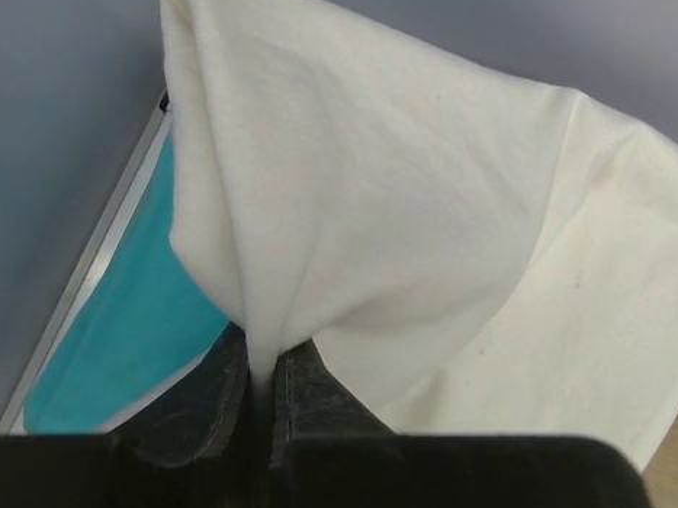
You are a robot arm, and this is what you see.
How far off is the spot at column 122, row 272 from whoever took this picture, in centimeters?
About 25.5 cm.
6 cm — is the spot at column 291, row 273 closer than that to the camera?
No
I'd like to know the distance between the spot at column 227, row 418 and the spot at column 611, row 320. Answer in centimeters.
I'd say 20.9 cm.
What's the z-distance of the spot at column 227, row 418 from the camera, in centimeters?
Looks like 8.1 cm.
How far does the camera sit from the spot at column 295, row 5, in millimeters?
It's roughly 180 mm from the lens.
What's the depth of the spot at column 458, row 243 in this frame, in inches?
It's 7.7 in away.
